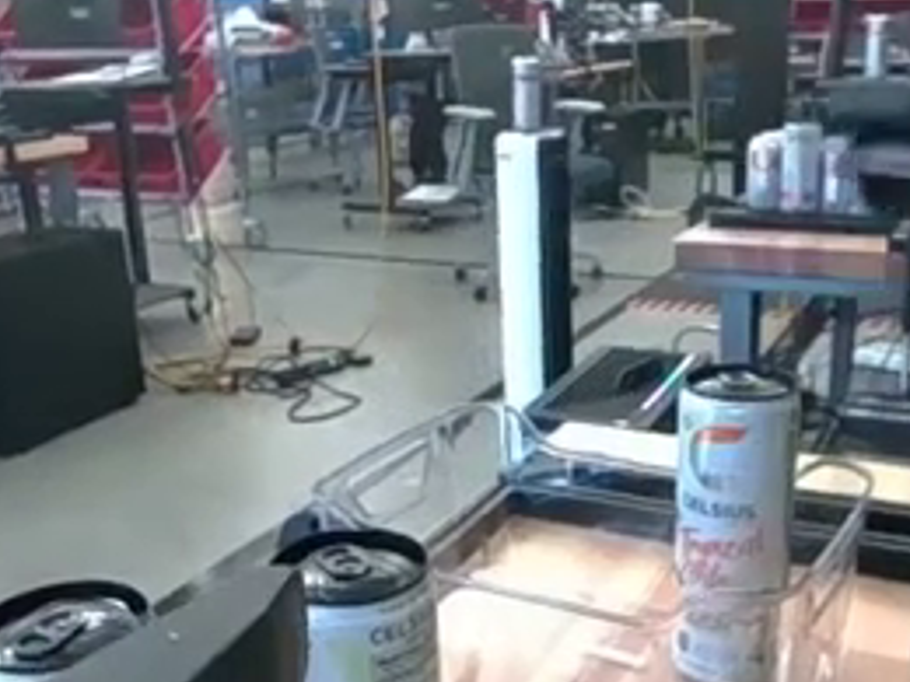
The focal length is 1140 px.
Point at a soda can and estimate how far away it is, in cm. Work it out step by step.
Location: (736, 403)
Edges: (678, 525), (790, 530)
Apparent size = √((790 − 678)² + (530 − 525)²) = 112 px
Physical size ≈ 4.7 cm
Depth = focal length × physical size / apparent size = 1140 × 4.7 / 112 = 47.8 cm
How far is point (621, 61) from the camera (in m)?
4.923
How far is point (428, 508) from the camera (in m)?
0.787
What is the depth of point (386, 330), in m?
4.473
